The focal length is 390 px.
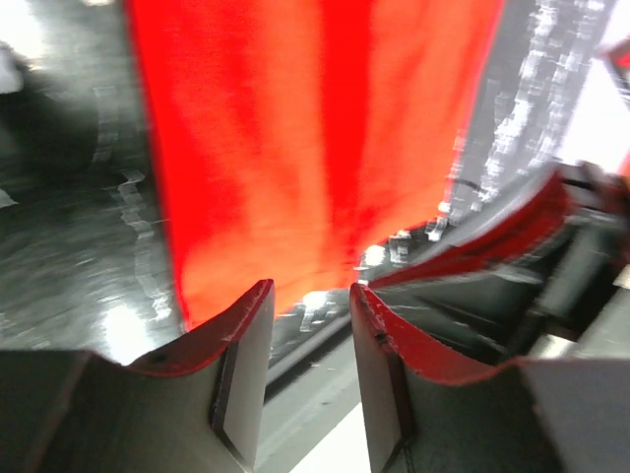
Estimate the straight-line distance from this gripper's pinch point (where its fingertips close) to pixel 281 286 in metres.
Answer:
0.067

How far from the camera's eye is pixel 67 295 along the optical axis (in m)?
0.134

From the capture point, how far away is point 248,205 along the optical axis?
172 millimetres

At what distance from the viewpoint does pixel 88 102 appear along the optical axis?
0.373 ft

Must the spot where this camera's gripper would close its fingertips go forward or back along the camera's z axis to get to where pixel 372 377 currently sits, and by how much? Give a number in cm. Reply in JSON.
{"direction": "back", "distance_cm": 5.4}

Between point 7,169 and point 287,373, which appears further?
point 287,373

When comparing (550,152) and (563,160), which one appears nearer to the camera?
(550,152)

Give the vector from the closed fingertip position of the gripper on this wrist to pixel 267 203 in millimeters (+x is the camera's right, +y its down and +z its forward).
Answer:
(-21, -36, 29)

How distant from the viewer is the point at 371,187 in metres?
0.240

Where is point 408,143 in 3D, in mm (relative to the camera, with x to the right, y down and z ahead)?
(60, -63, 250)

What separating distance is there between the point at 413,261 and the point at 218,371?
12.00 inches

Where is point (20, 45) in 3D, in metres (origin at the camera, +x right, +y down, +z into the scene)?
(-0.076, -0.050, 0.098)

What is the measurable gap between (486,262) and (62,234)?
166 mm

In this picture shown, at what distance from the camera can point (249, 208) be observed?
0.567ft

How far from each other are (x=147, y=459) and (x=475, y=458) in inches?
1.56

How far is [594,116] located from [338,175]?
0.597 meters

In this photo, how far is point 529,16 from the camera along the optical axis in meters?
0.309

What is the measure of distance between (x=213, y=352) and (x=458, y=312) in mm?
146

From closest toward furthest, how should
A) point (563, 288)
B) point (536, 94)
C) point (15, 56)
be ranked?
point (15, 56) < point (563, 288) < point (536, 94)

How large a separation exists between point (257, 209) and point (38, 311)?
0.091m

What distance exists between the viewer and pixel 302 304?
24.6 centimetres

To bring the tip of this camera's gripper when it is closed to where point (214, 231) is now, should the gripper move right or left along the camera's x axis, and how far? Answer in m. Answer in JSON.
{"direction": "left", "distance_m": 0.042}

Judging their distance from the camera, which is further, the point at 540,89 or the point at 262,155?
the point at 540,89

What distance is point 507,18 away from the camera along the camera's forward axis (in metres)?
0.284

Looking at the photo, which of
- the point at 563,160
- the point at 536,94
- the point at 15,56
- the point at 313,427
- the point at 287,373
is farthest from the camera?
the point at 563,160

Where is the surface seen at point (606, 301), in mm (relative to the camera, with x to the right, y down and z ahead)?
(107, 22, 140)

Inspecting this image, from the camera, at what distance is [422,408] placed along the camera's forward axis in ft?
0.175
